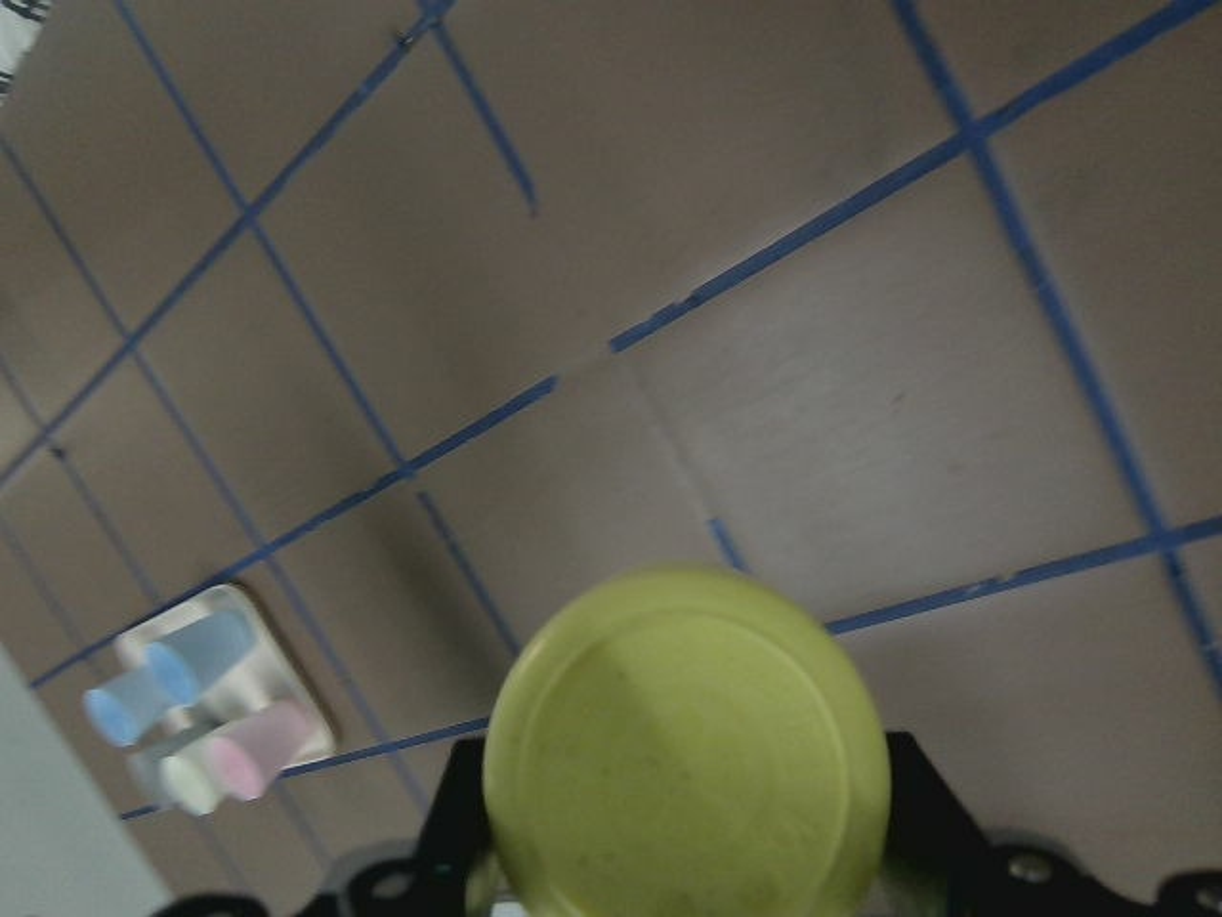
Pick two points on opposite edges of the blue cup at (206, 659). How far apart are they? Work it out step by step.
Physical size ≈ 6.5 cm
Endpoints: (187, 624), (218, 680)
Size in pixels = √((218 − 187)² + (680 − 624)²) = 64 px
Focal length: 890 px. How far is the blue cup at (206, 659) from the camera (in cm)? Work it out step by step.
Distance = focal length × physical size / size in pixels = 890 × 6.5 / 64 = 90.4 cm
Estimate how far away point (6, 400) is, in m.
1.015
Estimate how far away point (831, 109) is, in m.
0.474
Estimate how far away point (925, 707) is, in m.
0.594
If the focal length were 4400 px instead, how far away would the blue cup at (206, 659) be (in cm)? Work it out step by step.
Distance = focal length × physical size / size in pixels = 4400 × 6.5 / 64 = 446.9 cm
